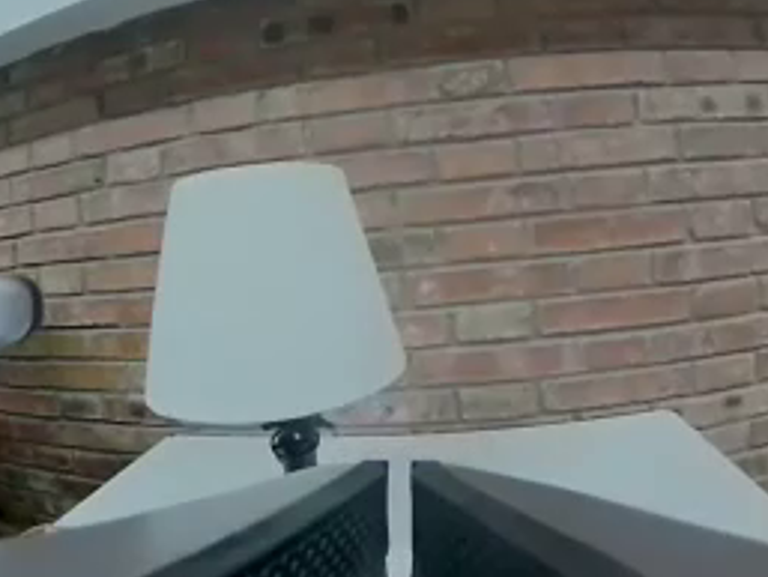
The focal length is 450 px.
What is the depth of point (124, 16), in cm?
58.4
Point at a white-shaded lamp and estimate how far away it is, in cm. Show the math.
Position in the image: (276, 330)
Edges: (269, 426), (298, 162)
Apparent size = √((298 - 269)² + (426 - 162)²) = 266 px
Actual size ≈ 17.6 cm
Distance = focal length × actual size / apparent size = 450 × 17.6 / 266 = 29.8 cm
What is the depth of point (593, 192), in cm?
60.1
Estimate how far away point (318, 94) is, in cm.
62.8
